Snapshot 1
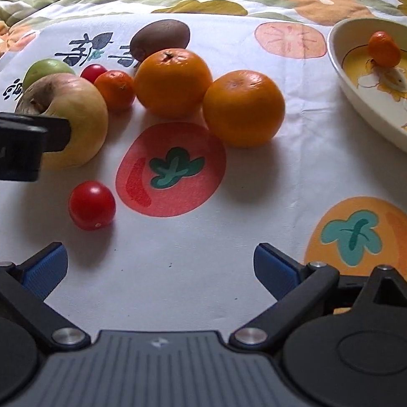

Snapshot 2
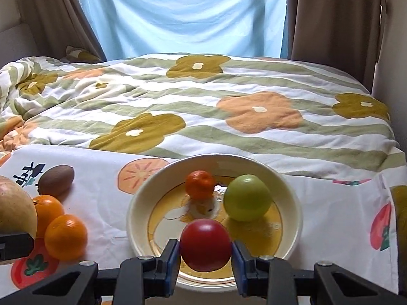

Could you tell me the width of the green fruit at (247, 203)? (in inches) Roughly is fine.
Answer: 2 in
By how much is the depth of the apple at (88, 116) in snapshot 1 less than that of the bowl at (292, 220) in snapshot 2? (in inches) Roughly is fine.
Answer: 4 in
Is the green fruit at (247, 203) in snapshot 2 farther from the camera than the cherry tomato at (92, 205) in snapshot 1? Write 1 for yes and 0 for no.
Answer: 1
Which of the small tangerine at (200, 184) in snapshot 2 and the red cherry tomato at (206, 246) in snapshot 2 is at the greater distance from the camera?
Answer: The small tangerine
